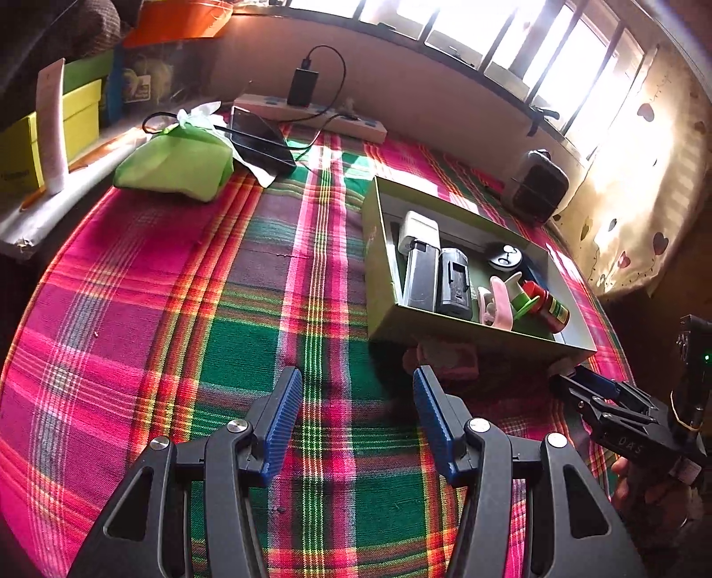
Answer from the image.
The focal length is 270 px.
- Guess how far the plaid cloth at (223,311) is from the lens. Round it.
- 5 inches
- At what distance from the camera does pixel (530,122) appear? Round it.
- 17 inches
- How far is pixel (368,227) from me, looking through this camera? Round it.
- 8 inches
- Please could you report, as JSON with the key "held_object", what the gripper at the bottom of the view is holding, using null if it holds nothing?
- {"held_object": null}
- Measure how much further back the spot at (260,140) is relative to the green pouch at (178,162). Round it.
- 3 inches
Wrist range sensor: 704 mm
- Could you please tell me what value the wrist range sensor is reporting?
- The wrist range sensor is reporting 704 mm.
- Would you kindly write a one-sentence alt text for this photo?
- A robot gripper's open jaws reach over a colourful plaid tablecloth towards an open box of small items near a barred window.
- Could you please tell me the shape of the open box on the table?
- Rectangular
